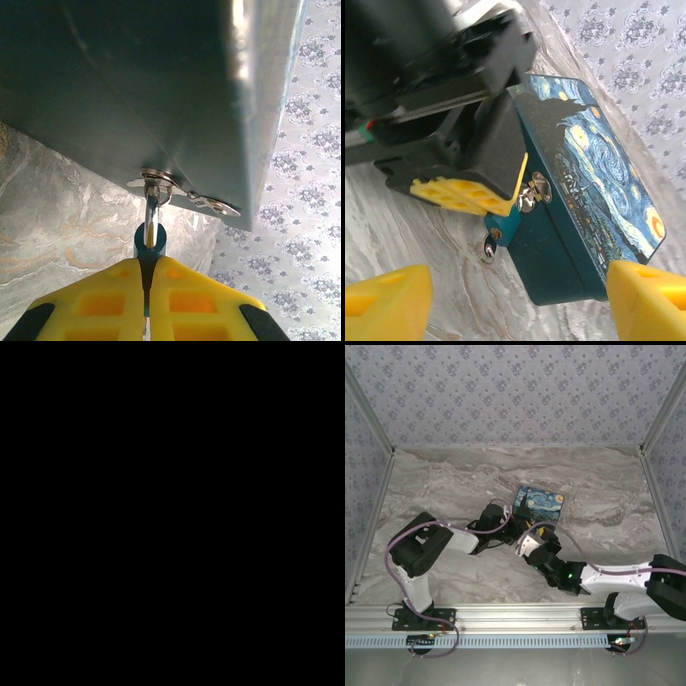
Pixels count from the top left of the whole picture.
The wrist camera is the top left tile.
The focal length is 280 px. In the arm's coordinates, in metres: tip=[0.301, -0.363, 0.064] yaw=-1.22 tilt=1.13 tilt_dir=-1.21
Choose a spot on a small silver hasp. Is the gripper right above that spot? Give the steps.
Small silver hasp: pixel (156, 181)
Going straight down, the gripper lands at: (39, 236)
Offset right in the image ~ 0.011 m
Offset up in the image ~ 0.030 m
Image right, in the arm's axes = (cos(yaw), sin(yaw)) = (cos(-1.22), sin(-1.22)) = (0.344, -0.939)
Image up, in the arm's axes = (-sin(yaw), cos(yaw)) = (0.939, 0.344)
Move = offset right * image right + offset up * image up = 0.011 * (0.344, -0.939) + 0.030 * (0.939, 0.344) = (0.032, 0.000) m
New position = tip + move = (0.301, -0.363) + (0.032, 0.000) = (0.333, -0.363) m
Length of the move = sqrt(0.032**2 + 0.000**2) = 0.032 m
Lined up (within 0.02 m)? 0.032 >= 0.02, so no
